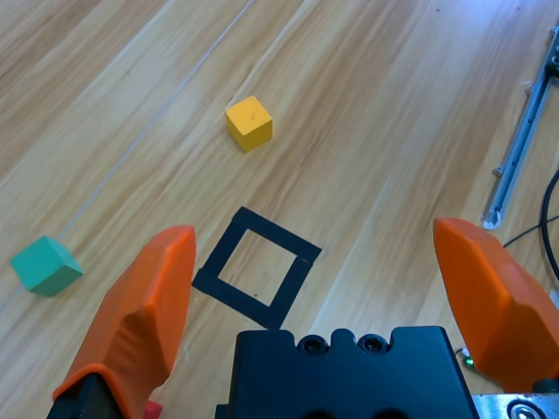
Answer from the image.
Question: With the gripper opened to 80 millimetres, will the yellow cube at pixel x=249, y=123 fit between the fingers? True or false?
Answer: true

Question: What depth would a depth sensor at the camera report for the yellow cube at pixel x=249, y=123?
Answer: 449 millimetres

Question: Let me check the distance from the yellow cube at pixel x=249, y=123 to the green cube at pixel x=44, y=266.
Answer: 252 millimetres

